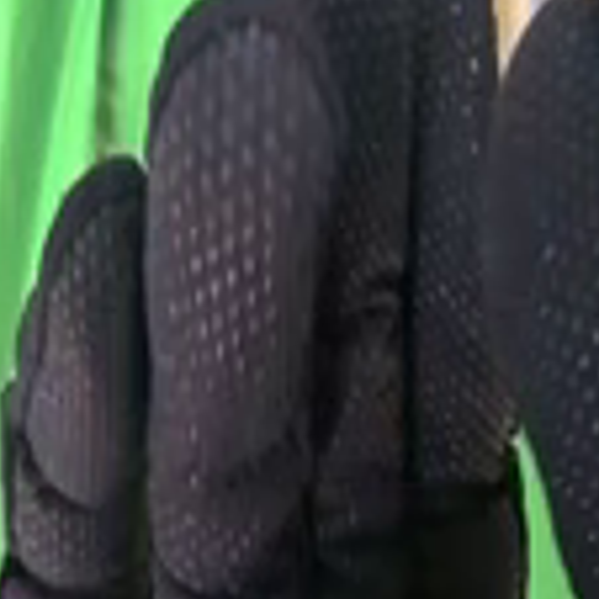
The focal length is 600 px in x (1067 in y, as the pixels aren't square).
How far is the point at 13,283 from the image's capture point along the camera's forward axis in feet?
3.842

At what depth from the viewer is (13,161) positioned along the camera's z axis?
1.138 m

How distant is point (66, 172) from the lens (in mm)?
1137

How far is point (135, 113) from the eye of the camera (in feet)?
3.659

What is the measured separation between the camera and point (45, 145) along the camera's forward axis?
1.140m

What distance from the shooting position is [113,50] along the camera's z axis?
43.50 inches

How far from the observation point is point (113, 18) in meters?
1.099

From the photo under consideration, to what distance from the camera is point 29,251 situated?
1.165 metres
